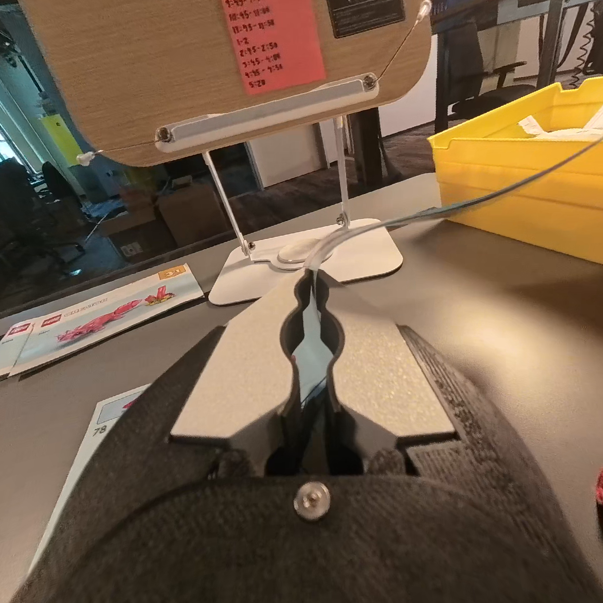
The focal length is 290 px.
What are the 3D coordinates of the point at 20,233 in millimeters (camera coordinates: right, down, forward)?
(-2871, -706, 3190)

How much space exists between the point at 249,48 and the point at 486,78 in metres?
2.960

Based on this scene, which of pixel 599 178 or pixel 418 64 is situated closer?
pixel 599 178

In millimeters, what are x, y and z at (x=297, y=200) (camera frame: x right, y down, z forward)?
(-28, -1059, 3062)

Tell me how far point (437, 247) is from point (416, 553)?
328 millimetres

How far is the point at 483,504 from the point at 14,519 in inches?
10.31

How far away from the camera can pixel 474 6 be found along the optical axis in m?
1.500

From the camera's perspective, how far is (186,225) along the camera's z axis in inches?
102.64

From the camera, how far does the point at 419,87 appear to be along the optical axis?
4.159 meters

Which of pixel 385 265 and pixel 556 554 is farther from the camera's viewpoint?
pixel 385 265

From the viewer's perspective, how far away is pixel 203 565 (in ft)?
0.144

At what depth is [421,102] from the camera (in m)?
4.291

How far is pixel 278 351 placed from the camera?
0.284 feet

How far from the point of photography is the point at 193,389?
7.6 cm

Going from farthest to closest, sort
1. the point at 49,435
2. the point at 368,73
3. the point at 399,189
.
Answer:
the point at 399,189, the point at 368,73, the point at 49,435

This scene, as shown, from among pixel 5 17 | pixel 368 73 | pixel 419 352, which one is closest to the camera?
pixel 419 352

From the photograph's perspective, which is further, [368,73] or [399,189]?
[399,189]

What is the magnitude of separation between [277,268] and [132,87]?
21.5cm

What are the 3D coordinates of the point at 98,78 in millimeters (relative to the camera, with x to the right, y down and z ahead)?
(-175, -194, 265)

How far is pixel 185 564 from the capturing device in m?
0.044

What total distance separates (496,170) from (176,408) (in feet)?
1.095

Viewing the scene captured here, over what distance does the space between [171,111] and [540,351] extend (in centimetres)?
35.8

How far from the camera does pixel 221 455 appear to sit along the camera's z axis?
62mm
